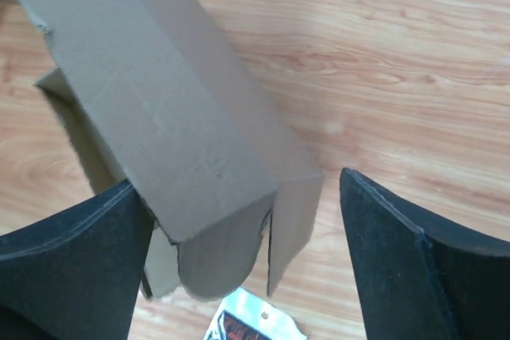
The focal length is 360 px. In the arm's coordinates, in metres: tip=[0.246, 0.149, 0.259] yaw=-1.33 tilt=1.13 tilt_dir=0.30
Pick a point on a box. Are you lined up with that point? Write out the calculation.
Box: at (174, 123)
Where the gripper would land if it went straight down: (234, 180)
Error right in the image ≈ -0.019 m
Error up in the image ≈ 0.018 m
Image right, in the arm's axes = (cos(yaw), sin(yaw)) = (cos(-1.33), sin(-1.33)) = (0.238, -0.971)
Image up, in the arm's axes = (-sin(yaw), cos(yaw)) = (0.971, 0.238)
Move = error right × image right + error up × image up = -0.019 × (0.238, -0.971) + 0.018 × (0.971, 0.238) = (0.013, 0.023) m
Goal = tip + move = (0.246, 0.149) + (0.013, 0.023) = (0.259, 0.172) m
Distance to move = √(0.013² + 0.023²) = 0.026 m
Lined up (within 0.02 m)? 0.026 ≥ 0.02, so no
